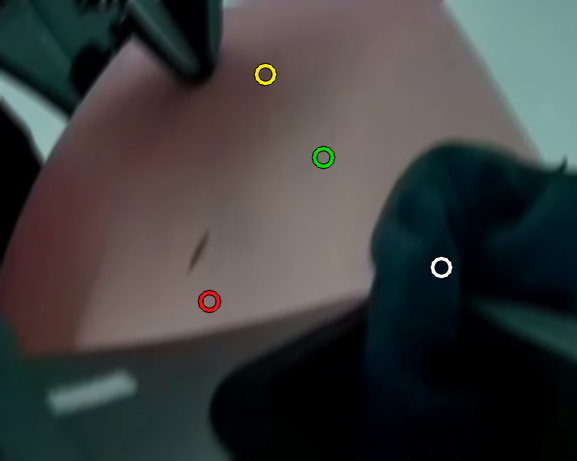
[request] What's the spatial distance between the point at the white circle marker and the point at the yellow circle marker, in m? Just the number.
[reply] 0.204
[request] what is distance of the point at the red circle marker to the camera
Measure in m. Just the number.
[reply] 0.160
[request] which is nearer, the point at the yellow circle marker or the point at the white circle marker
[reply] point at the white circle marker
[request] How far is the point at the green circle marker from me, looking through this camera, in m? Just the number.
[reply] 0.169
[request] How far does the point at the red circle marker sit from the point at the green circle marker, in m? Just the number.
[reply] 0.094
